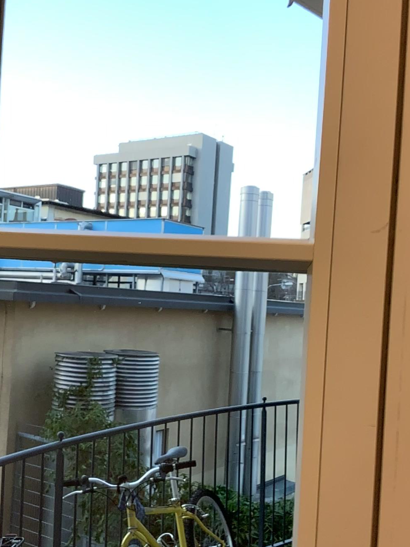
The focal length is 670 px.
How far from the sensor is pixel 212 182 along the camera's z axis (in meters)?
3.30

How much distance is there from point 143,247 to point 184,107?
7.14ft

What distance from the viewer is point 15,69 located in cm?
142

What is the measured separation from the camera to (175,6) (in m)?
2.52

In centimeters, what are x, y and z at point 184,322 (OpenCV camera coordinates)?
(-9, 21, 284)

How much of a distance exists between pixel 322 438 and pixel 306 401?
4cm

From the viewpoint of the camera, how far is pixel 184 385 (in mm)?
2862

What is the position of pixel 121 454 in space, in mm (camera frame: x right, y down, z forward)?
(-277, 603, 2202)

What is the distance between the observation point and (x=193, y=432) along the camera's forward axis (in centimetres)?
288

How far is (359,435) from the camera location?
0.60 meters

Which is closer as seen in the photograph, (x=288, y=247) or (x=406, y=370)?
(x=406, y=370)

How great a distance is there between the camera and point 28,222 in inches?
60.3

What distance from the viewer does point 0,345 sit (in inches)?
54.1

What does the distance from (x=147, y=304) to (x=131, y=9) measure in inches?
38.1

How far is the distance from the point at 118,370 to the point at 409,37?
5.43 feet

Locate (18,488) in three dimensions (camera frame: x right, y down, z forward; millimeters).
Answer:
(-429, 496, 1507)

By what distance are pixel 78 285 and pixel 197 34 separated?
1499 mm

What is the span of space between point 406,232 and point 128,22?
1673 millimetres

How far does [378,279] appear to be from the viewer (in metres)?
0.61
